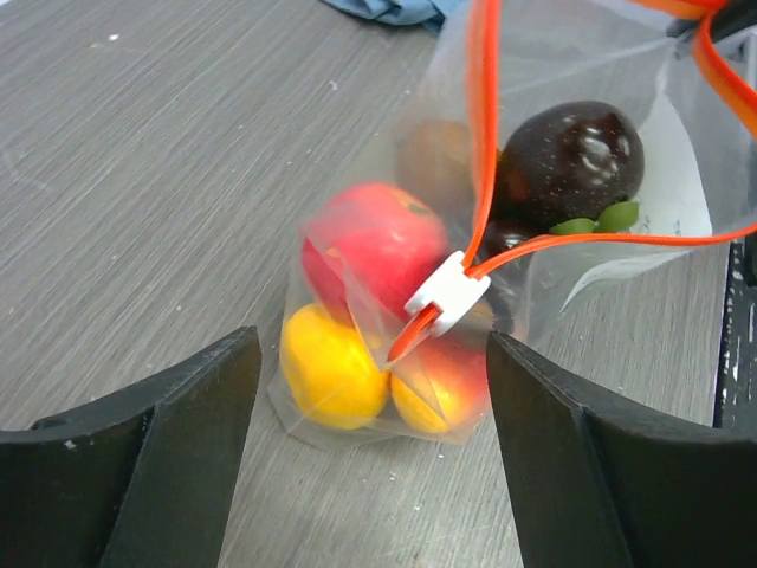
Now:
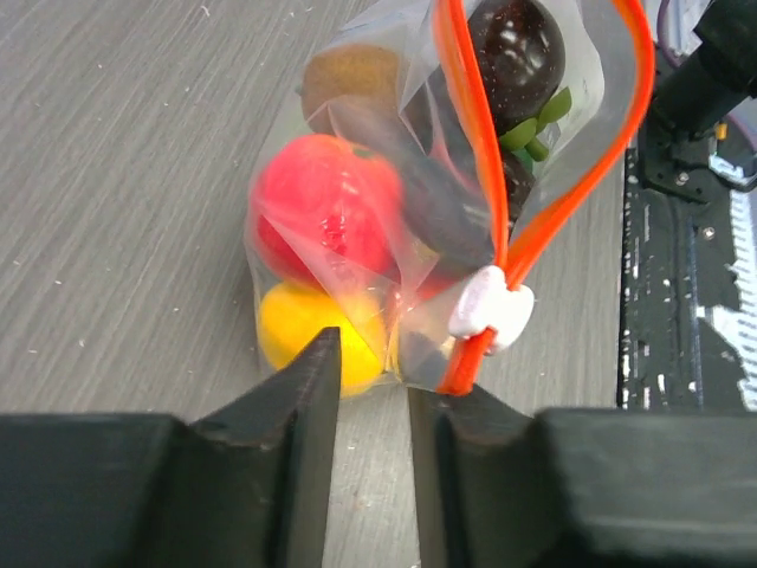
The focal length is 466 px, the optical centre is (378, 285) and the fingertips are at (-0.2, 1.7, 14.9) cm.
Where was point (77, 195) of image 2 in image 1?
[206, 234]
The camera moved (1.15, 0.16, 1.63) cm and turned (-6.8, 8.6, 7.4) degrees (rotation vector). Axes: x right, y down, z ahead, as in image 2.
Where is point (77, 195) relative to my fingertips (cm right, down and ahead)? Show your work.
Match in image 1: (206, 234)
Lens distortion: small, but there's too little parallax to triangulate reliably
Depth ≈ 30.2 cm
Right of the camera ≈ -19.8 cm
Down from the camera ≈ -5.9 cm
From the fingertips = (right, down, depth) - fingertips = (-19.8, -5.9, 30.2) - (-0.2, 1.7, 14.9) = (-19.6, -7.6, 15.3) cm
If I closed now, would that point be between the fingertips? no
